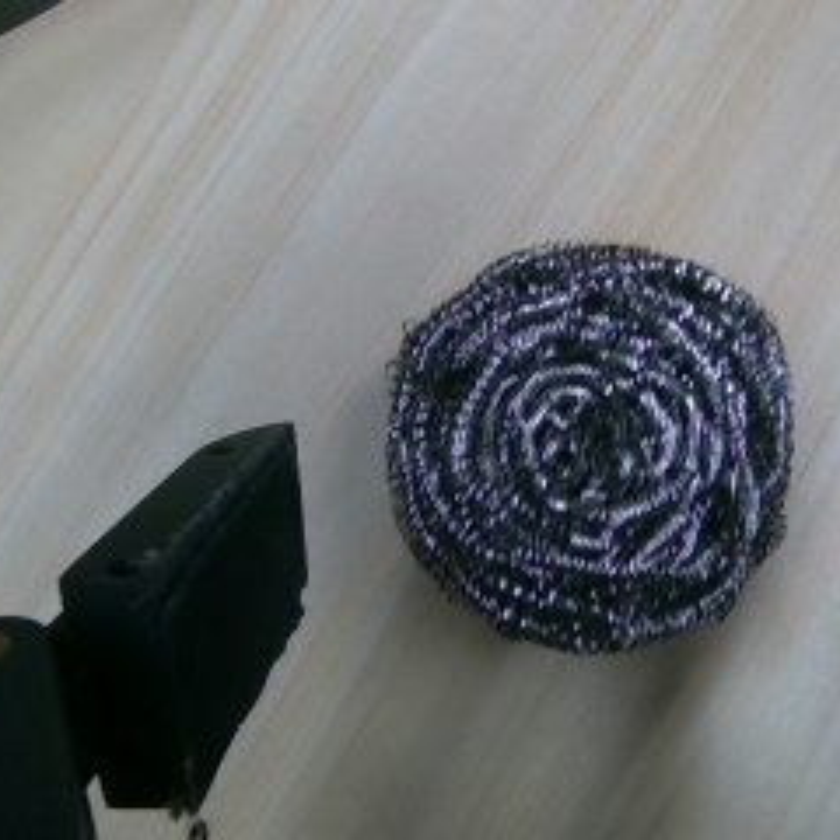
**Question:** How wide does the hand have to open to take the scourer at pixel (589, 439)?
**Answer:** About 5.3 cm.

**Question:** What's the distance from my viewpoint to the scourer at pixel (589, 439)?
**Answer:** That's 9.7 cm.

